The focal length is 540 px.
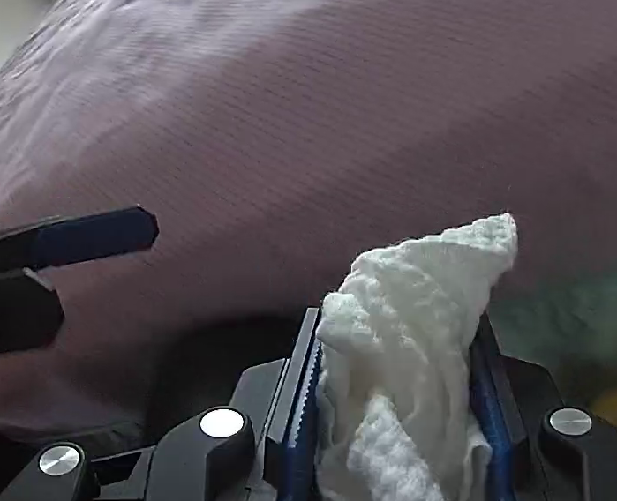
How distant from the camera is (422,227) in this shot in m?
0.231

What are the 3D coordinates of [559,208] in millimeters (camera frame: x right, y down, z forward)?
(110, -17, 220)

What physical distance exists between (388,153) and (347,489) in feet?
0.527

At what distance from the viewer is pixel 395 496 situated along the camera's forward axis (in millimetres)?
81

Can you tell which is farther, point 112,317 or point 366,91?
point 112,317

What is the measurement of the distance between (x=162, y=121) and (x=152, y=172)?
0.036m

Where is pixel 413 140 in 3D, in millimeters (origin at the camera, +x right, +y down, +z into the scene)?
(44, -46, 220)

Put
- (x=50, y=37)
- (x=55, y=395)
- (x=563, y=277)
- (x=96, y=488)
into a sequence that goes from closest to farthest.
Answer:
(x=96, y=488) → (x=563, y=277) → (x=55, y=395) → (x=50, y=37)

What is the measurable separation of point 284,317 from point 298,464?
18.7 centimetres

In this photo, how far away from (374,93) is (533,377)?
0.539 feet

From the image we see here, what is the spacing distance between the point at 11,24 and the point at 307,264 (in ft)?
7.750

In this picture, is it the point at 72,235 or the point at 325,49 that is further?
the point at 325,49

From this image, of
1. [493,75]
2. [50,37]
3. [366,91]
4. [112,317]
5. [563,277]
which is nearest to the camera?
[493,75]

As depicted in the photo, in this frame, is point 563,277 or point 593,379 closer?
point 563,277

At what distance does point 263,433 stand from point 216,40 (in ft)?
0.922

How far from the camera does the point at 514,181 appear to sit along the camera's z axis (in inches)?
8.41

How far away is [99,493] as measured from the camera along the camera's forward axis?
8.0 centimetres

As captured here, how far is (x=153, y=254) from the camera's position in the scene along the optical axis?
0.273 m

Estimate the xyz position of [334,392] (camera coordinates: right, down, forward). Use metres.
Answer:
(0.004, 0.028, 0.104)

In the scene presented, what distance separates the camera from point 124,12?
503 millimetres

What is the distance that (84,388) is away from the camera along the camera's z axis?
1.101 ft

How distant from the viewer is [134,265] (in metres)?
0.277

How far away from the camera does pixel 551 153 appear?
8.02 inches
